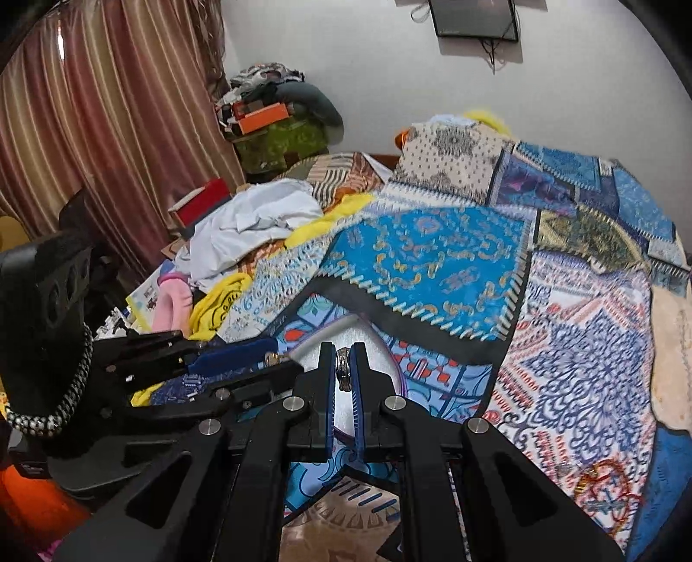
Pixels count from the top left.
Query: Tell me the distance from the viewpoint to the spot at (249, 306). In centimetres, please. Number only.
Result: 34.7
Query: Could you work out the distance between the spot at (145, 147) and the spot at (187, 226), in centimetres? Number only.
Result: 83.8
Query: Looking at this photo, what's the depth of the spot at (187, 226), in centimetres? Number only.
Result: 100.0
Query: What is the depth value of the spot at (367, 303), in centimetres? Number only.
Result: 25.6
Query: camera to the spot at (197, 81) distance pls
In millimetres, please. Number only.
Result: 1203
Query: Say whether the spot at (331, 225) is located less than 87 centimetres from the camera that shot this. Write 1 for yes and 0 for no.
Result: 1
